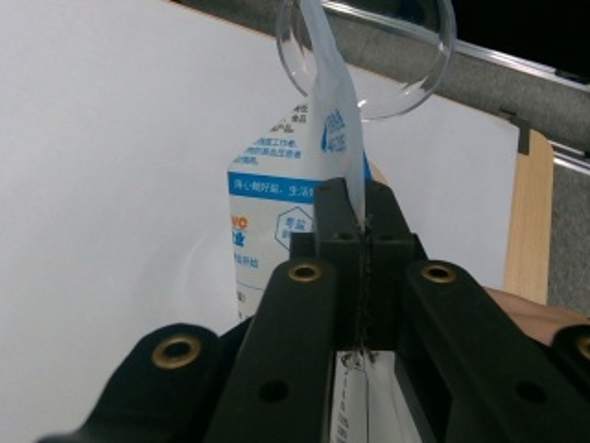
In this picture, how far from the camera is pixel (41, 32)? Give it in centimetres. 36.5
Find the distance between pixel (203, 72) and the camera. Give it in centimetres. 35.9
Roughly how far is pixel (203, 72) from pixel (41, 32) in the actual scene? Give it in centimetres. 14.6
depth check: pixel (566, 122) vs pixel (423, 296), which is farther pixel (566, 122)
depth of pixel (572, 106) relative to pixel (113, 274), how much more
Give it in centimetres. 105.6
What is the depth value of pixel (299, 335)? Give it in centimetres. 6.2
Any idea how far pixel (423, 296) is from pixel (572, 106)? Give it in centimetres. 162.6
